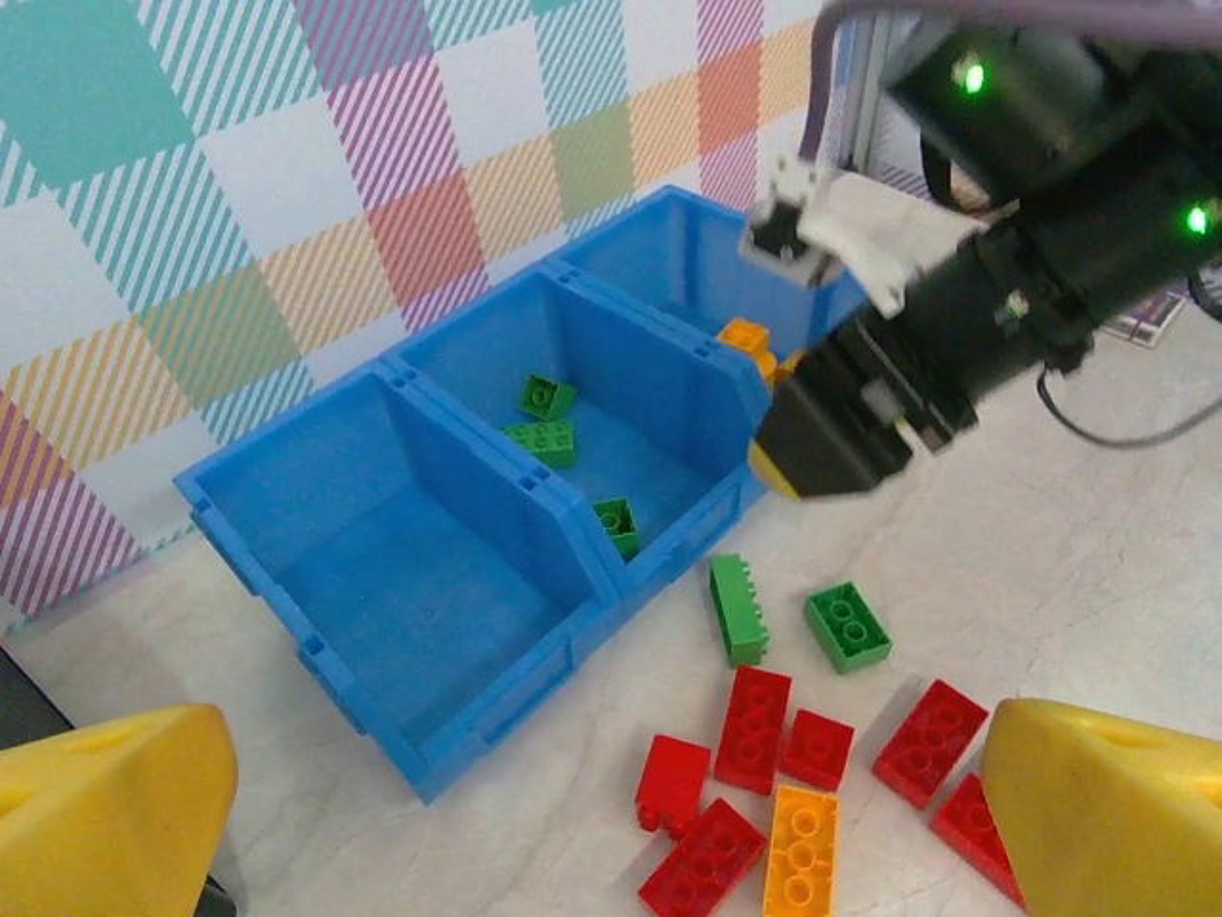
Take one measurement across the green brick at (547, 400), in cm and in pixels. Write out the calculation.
Real size ~ 4.2 cm
Opposite edges: (523, 392), (570, 408)
Apparent size = sqrt((570 - 523)**2 + (408 - 392)**2) = 50 px
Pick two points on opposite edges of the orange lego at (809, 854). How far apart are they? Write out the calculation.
Real size ~ 3.2 cm
Opposite edges: (770, 850), (835, 857)
Apparent size = sqrt((835 - 770)**2 + (857 - 850)**2) = 65 px
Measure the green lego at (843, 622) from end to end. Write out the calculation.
Real size ~ 5.2 cm
Opposite edges: (825, 592), (869, 666)
Apparent size = sqrt((869 - 825)**2 + (666 - 592)**2) = 86 px
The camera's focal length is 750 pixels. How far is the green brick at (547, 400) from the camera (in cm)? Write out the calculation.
Depth = focal length * real size / apparent size = 750 * 4.2 / 50 = 63.0 cm
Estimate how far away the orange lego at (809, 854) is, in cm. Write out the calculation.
Depth = focal length * real size / apparent size = 750 * 3.2 / 65 = 36.9 cm
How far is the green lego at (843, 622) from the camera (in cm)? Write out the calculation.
Depth = focal length * real size / apparent size = 750 * 5.2 / 86 = 45.3 cm
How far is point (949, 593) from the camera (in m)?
0.485
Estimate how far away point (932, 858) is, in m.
0.382
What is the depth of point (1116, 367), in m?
0.612
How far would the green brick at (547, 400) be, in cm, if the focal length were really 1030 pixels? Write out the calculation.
Depth = focal length * real size / apparent size = 1030 * 4.2 / 50 = 86.5 cm
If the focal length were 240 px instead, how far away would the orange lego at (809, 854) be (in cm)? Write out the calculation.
Depth = focal length * real size / apparent size = 240 * 3.2 / 65 = 11.8 cm
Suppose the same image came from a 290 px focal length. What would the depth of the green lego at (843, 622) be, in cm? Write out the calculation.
Depth = focal length * real size / apparent size = 290 * 5.2 / 86 = 17.5 cm
